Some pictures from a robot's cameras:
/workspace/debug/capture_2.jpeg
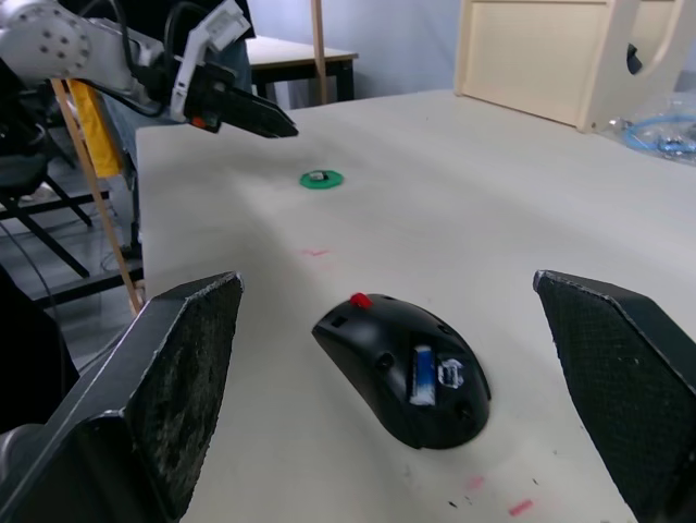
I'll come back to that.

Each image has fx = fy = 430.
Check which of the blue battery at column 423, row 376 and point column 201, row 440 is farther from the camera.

The blue battery at column 423, row 376 is further away.

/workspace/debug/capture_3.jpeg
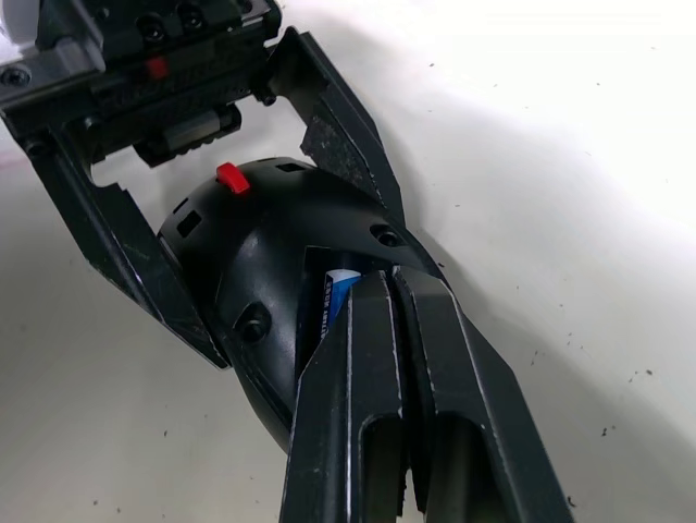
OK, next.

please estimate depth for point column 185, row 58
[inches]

It's about 4.6 inches away.

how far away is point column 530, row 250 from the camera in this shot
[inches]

It's roughly 5.1 inches from the lens.

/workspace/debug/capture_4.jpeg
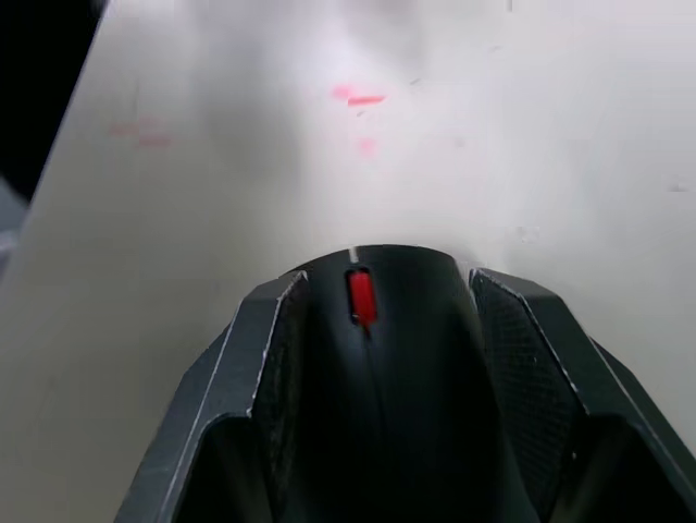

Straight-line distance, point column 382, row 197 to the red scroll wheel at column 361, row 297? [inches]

~2.2 inches

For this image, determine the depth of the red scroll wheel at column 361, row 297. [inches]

It's roughly 3.8 inches from the lens.

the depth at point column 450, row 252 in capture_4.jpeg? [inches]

The depth is 5.2 inches.

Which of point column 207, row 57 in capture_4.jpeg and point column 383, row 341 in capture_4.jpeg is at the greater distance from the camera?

Point column 207, row 57 in capture_4.jpeg sits farther back.

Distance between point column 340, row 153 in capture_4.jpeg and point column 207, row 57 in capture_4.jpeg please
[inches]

Looks like 3.4 inches.

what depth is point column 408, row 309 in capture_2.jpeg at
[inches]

Its depth is about 9.4 inches.

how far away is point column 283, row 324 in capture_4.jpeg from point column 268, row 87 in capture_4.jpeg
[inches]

Around 5.1 inches, point to point.

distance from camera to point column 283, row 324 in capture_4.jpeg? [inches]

Maybe 3.0 inches.

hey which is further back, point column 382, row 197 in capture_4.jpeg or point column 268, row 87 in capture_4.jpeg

That's point column 268, row 87 in capture_4.jpeg.

